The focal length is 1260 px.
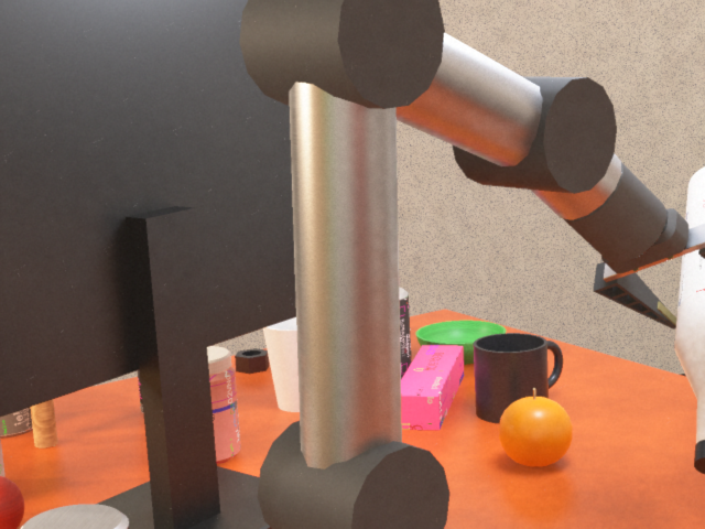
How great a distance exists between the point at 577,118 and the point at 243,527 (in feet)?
1.444

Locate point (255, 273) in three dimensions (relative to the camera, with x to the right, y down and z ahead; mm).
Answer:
(-89, 9, 1147)

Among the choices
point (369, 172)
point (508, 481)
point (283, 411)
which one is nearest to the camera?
point (369, 172)

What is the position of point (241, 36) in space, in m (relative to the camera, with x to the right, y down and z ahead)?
(-0.069, -0.142, 0.786)

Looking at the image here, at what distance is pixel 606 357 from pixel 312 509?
2.653 ft

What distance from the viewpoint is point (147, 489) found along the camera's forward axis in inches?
45.80

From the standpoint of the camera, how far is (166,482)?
1.052 meters

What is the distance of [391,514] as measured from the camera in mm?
792

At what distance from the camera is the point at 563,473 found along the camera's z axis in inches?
46.19

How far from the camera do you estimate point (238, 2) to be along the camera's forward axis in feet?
3.610

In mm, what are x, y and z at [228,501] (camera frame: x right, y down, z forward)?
(-111, 212, 1124)

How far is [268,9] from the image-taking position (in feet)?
2.517

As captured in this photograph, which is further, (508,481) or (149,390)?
(508,481)

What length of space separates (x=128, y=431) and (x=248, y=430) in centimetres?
13.3

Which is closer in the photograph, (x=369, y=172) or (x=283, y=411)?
(x=369, y=172)

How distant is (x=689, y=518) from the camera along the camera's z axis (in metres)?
1.058

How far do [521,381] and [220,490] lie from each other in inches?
13.53

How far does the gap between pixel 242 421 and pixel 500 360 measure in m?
0.290

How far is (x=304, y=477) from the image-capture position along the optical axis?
808mm

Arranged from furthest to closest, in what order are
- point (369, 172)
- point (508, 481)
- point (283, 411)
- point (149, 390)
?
point (283, 411) > point (508, 481) > point (149, 390) > point (369, 172)

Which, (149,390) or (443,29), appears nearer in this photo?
(443,29)

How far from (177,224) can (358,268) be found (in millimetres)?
299

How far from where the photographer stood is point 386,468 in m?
0.784
